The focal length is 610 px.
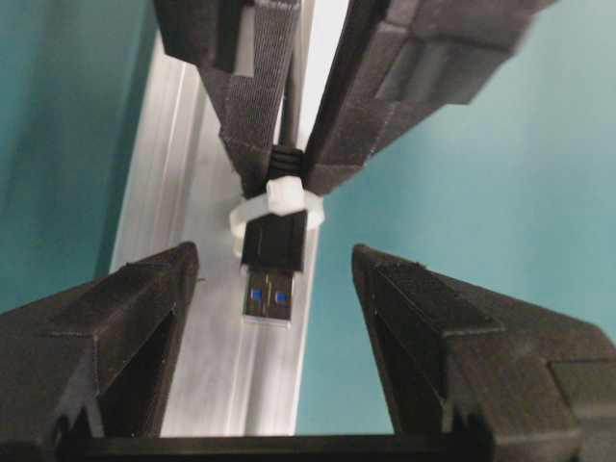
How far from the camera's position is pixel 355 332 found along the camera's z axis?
205 millimetres

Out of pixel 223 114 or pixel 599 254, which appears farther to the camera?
pixel 599 254

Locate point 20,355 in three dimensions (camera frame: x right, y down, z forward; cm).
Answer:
(-3.6, 1.7, 8.0)

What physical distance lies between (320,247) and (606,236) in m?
0.107

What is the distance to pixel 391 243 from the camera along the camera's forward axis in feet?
0.701

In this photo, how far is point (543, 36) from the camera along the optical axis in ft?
0.786

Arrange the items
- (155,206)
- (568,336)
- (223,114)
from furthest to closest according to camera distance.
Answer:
1. (155,206)
2. (223,114)
3. (568,336)

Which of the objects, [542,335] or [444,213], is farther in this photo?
[444,213]

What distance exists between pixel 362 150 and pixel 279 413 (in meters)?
0.085

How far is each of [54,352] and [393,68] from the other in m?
0.071

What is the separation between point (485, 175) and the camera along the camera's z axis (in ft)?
0.733

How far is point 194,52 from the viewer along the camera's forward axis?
4.34 inches

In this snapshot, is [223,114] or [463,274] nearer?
[223,114]

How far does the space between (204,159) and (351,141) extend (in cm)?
7.7

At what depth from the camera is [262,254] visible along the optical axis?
0.145m

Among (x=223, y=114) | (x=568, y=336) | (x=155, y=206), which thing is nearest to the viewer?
(x=568, y=336)

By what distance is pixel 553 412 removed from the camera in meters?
0.070

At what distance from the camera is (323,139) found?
0.131 m

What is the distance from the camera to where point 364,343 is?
0.205m

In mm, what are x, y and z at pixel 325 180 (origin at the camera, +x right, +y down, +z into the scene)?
(7, -11, 144)

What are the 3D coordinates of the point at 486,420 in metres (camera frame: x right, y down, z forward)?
(0.022, 0.022, 0.070)

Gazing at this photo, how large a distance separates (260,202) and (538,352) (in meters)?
0.084

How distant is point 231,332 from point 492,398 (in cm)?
11.6
